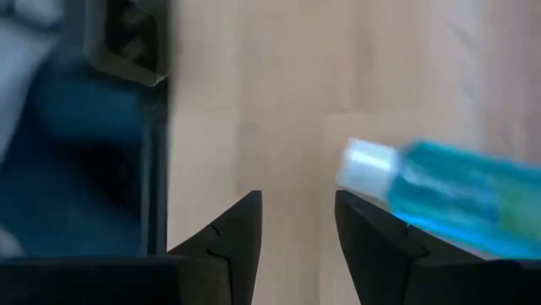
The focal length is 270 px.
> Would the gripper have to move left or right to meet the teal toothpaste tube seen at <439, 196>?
right
